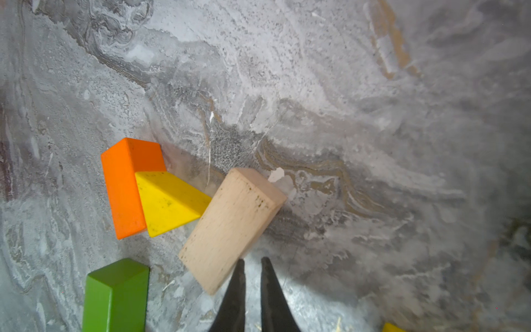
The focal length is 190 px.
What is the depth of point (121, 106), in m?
0.173
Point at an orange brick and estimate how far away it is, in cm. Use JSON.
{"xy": [133, 156], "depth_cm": 12.6}
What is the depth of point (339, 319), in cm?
10.0
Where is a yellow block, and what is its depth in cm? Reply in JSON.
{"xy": [174, 203], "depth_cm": 10.7}
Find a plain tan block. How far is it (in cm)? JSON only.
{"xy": [247, 201], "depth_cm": 9.1}
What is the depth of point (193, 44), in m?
0.144
